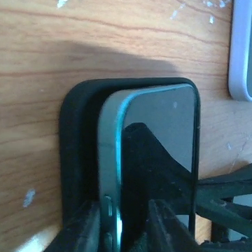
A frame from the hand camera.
Prompt: What distance is the spot at <105, 89> from the camera at?
Response: Maybe 0.100 m.

Prompt: What distance separates the black phone case at <77, 152> from the camera?
Response: 0.089 m or so.

Prompt: Check: the spot at <36, 61> nearer than 0.04 m to camera? (Y/N)
Response: N

Prompt: Based on this photo, what's the distance between the black phone case at <77, 152> and the spot at <105, 89>?
Response: 0.026 m or so.

